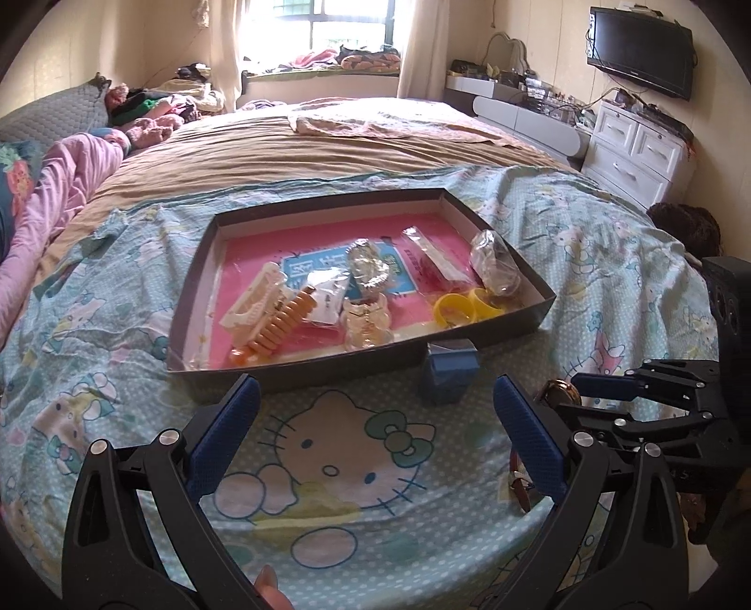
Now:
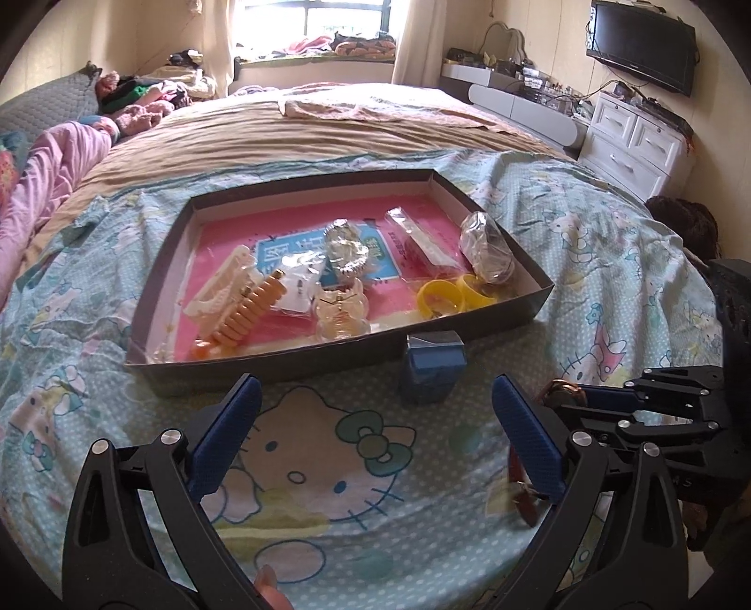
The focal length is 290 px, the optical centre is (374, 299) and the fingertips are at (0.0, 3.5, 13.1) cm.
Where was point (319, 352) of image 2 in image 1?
[348, 360]
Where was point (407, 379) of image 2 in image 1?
[427, 382]
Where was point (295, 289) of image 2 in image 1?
[324, 303]
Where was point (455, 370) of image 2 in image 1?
[469, 374]
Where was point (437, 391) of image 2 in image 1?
[453, 393]
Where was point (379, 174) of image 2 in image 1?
[392, 194]
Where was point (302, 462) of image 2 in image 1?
[336, 457]
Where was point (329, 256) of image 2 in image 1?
[353, 273]
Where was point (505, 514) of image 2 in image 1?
[515, 501]
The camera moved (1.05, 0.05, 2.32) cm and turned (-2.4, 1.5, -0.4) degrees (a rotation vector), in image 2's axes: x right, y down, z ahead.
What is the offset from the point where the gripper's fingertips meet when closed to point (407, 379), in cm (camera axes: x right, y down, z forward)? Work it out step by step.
Same point in image 1: (427, 382)
Lens distortion: too large to triangulate
Depth by eye ~ 15.4 cm
Right of the camera ~ 1.8 cm
Down from the camera ~ 4.4 cm
Offset = (right, down, depth) - fingertips = (1.8, 4.4, 15.4) - (0.0, 3.5, 13.1) = (1.8, 0.9, 2.3) cm
Between the fingers? no
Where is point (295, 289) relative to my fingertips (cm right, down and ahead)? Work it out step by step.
Same point in image 1: (324, 303)
Lens distortion: small
Without the rotation = (324, 303) rotated by (2.4, -1.5, 0.4) degrees = (316, 290)
Parallax in x = 316 - 295 = 21 px
Pixels from centre = 316 - 374 = -58 px
Depth = (focal length * move right - pixels from centre * move ahead) / parallax = (290 * 1.05 - (-58) * 2.32) / 21 = (304.5 - (-134.56)) / 21 = 439.06 / 21 = 20.9 cm
Right of the camera = (x - centre x) * depth / focal length = (295 - 374) * 20.9 / 290 = -5.7 cm
Down from the camera = (y - centre y) * depth / focal length = (289 - 299) * 20.9 / 290 = -0.7 cm
Offset = (right, down, depth) - fingertips = (-5.7, -0.7, 20.9) - (0.0, 3.5, 13.1) = (-5.7, -4.2, 7.8) cm
Between the fingers? no
